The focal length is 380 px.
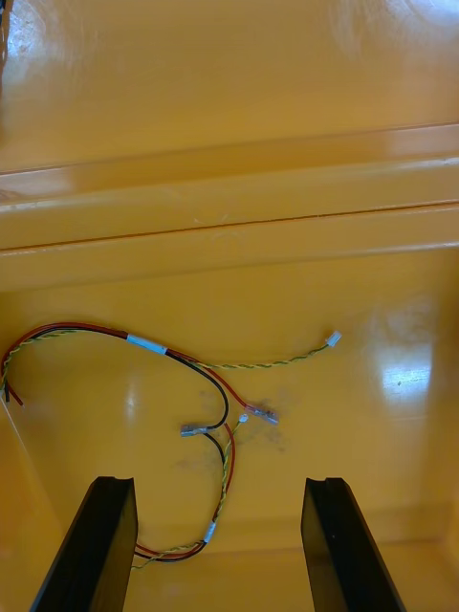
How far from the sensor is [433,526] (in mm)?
294

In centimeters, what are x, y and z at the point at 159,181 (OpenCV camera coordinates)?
(-2.0, -4.1, 12.3)

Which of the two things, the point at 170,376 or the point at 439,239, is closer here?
the point at 439,239

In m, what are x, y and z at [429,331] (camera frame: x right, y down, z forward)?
(0.119, 0.015, 0.213)

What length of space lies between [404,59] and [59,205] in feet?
0.492

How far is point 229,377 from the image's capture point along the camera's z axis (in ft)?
0.737

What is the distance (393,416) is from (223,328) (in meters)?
0.128

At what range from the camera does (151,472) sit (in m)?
0.261

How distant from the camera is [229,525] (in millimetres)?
288

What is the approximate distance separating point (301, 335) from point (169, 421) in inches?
3.94

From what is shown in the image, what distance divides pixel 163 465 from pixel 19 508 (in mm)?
97

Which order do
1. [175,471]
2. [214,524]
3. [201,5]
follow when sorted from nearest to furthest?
[201,5], [175,471], [214,524]

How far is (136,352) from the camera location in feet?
0.709

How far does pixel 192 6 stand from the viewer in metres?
0.146

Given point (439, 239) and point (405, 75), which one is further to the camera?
point (405, 75)

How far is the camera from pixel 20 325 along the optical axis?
20.8cm

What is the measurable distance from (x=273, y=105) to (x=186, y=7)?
1.96 inches

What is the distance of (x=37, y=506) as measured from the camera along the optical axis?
0.265 m

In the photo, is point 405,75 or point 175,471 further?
point 175,471

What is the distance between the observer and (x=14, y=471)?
245 mm

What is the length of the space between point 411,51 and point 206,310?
0.483ft

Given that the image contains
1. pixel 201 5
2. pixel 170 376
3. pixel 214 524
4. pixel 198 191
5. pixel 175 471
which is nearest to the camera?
pixel 198 191

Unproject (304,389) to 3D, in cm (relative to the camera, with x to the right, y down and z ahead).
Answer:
(5.1, 5.1, 23.0)
